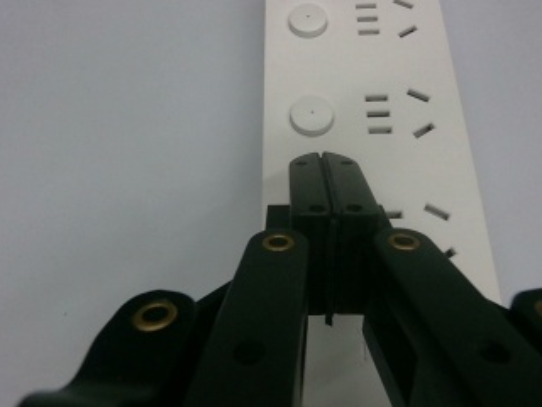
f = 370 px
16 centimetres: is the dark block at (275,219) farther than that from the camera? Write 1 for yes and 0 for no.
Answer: 0
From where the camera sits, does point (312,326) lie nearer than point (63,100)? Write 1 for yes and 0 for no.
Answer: 1
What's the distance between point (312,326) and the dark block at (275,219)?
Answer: 2.8 centimetres
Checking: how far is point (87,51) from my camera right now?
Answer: 19.0 centimetres
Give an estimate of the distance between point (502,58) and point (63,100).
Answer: 20.6 centimetres
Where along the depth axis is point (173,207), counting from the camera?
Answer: 15.2 centimetres
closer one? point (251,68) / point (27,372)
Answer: point (27,372)
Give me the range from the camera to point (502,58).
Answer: 16.2 centimetres
